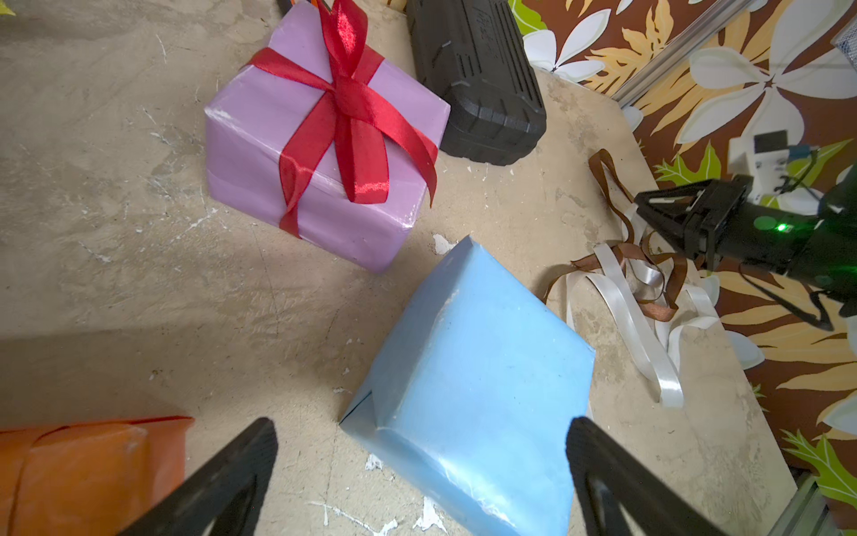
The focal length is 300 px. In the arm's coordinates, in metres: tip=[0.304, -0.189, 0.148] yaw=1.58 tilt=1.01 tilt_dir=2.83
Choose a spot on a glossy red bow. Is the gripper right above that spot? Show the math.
Glossy red bow: at (351, 117)
Spot straight below the gripper: (341, 430)
Offset right in the picture ~ -0.034 m, after correcting for the viewing angle (in raw pixels, the point is right of the landing spot)
Offset up in the picture ~ 0.155 m
Picture right, in the arm's axes = (cos(yaw), sin(yaw)) = (cos(1.58), sin(1.58)) = (-0.009, 1.000)
Picture up, in the arm's axes = (-sin(yaw), cos(yaw)) = (-1.000, -0.009)
Move = offset right * picture right + offset up * picture up = -0.034 * (-0.009, 1.000) + 0.155 * (-1.000, -0.009) = (-0.155, -0.035) m
Goal = tip + move = (0.304, -0.189) + (-0.155, -0.035) = (0.149, -0.224) m
Distance to move = sqrt((-0.155)**2 + (-0.035)**2) = 0.159 m
Lined up (within 0.02 m)? 0.159 >= 0.02, so no
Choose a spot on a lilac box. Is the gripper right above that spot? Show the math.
Lilac box: at (259, 140)
Spot straight below the gripper: (341, 430)
Offset right in the picture ~ -0.078 m
Offset up in the picture ~ 0.136 m
Picture right, in the arm's axes = (cos(yaw), sin(yaw)) = (cos(1.58), sin(1.58)) = (-0.009, 1.000)
Picture up, in the arm's axes = (-sin(yaw), cos(yaw)) = (-1.000, -0.009)
Move = offset right * picture right + offset up * picture up = -0.078 * (-0.009, 1.000) + 0.136 * (-1.000, -0.009) = (-0.135, -0.079) m
Goal = tip + move = (0.304, -0.189) + (-0.135, -0.079) = (0.169, -0.268) m
Distance to move = sqrt((-0.135)**2 + (-0.079)**2) = 0.156 m
Lined up (within 0.02 m)? 0.156 >= 0.02, so no
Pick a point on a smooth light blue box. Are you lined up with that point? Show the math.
Smooth light blue box: at (474, 372)
Spot straight below the gripper: (341, 430)
Offset right in the picture ~ 0.059 m
Offset up in the picture ~ 0.028 m
Picture right, in the arm's axes = (cos(yaw), sin(yaw)) = (cos(1.58), sin(1.58)) = (-0.009, 1.000)
Picture up, in the arm's axes = (-sin(yaw), cos(yaw)) = (-1.000, -0.009)
Move = offset right * picture right + offset up * picture up = 0.059 * (-0.009, 1.000) + 0.028 * (-1.000, -0.009) = (-0.029, 0.059) m
Goal = tip + move = (0.304, -0.189) + (-0.029, 0.059) = (0.275, -0.130) m
Distance to move = sqrt((-0.029)**2 + 0.059**2) = 0.066 m
Lined up (within 0.02 m)? 0.066 >= 0.02, so no
